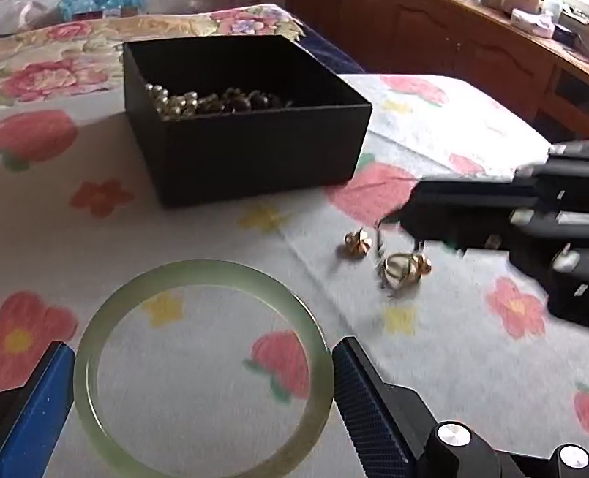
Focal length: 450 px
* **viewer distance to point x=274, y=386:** 7 inches
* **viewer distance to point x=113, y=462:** 4 inches
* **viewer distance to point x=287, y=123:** 9 inches
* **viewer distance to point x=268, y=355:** 7 inches
